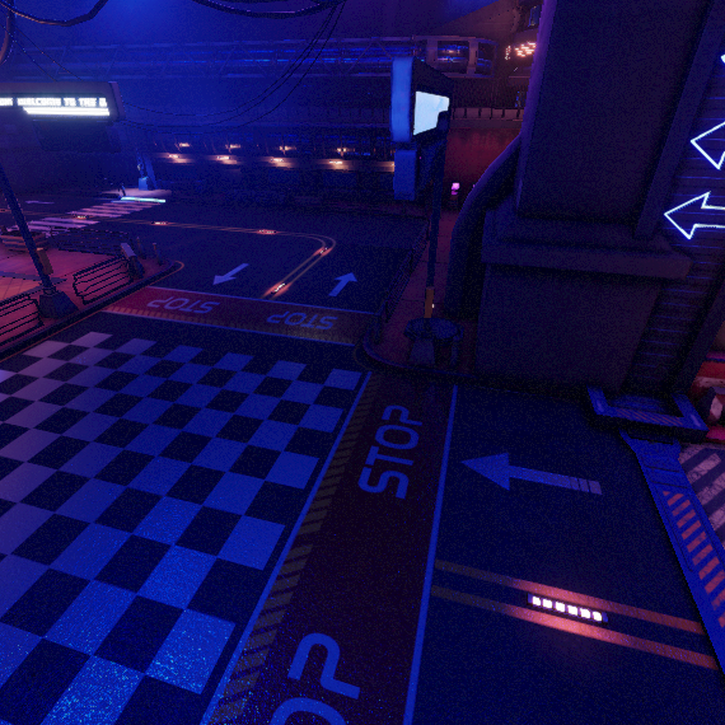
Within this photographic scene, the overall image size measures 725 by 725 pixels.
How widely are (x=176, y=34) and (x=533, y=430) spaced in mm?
47664

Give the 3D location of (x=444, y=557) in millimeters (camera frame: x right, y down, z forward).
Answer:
(1490, 3517, 7398)

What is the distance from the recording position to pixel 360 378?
1218 centimetres

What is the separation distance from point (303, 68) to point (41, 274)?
23557 mm

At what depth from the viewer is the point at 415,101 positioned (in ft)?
16.3

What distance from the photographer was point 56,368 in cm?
1276

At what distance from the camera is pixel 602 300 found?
9857mm

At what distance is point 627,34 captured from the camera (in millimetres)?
7589

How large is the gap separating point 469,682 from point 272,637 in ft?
9.69

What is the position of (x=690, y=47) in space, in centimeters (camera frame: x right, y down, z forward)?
(622, -597, 744)

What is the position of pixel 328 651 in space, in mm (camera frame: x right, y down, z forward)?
(-494, 4308, 6184)

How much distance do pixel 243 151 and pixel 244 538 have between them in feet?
116

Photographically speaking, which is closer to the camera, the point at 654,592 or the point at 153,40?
the point at 654,592

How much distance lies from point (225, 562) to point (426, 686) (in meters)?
3.82

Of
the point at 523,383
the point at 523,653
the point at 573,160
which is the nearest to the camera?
the point at 523,653

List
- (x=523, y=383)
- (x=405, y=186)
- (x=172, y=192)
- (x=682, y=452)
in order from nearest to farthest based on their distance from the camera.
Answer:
1. (x=405, y=186)
2. (x=682, y=452)
3. (x=523, y=383)
4. (x=172, y=192)

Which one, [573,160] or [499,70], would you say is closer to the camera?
[573,160]

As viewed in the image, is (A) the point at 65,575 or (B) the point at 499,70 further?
(B) the point at 499,70

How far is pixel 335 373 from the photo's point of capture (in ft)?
40.8

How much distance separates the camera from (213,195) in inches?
1402

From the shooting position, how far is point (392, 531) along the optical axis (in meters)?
7.87

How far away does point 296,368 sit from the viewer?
1267 centimetres

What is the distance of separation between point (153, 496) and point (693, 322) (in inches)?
518
